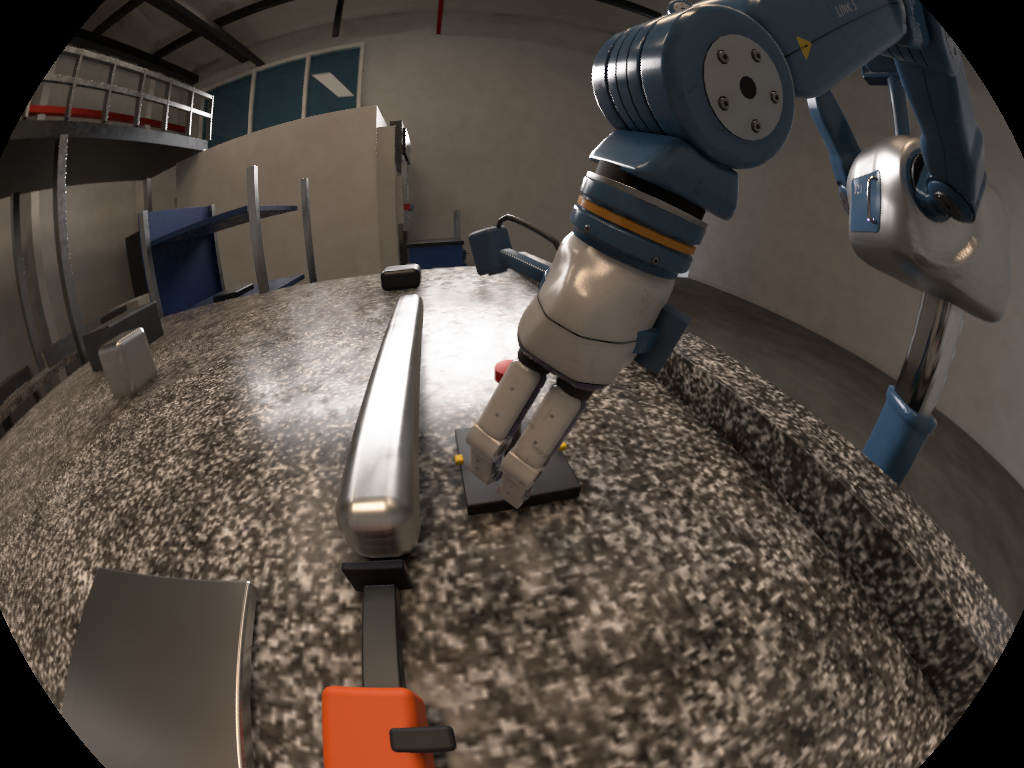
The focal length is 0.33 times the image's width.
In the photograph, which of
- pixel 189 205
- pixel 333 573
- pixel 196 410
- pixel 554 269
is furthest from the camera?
pixel 189 205

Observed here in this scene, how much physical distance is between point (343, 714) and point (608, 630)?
16.6 centimetres

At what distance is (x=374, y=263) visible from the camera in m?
3.685

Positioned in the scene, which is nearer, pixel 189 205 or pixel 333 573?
pixel 333 573

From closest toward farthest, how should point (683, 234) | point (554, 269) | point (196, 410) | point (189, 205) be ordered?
point (683, 234) → point (554, 269) → point (196, 410) → point (189, 205)

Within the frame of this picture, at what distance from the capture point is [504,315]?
757 mm

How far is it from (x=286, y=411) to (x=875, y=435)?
3.920 feet

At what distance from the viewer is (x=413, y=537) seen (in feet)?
0.706

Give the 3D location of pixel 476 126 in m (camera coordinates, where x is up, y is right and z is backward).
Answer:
(4.402, -0.607, -4.577)

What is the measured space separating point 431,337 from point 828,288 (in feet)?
20.313

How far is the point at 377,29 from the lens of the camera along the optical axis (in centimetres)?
316.0

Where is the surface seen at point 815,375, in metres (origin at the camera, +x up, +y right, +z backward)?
(0.089, 3.174, -2.519)

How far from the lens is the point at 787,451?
0.257 m

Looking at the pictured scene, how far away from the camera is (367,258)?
363.4 cm

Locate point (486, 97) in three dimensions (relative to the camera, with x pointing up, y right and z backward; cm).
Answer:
(493.6, -43.9, -432.9)

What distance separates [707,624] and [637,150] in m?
0.279

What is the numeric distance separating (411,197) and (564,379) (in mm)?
6022

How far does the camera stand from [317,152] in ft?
9.313

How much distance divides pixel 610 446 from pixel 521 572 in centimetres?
17.8

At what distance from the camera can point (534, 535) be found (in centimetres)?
24.9

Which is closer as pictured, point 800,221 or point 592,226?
point 592,226

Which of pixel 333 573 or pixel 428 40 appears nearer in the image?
pixel 333 573

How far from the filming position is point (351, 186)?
316.7cm
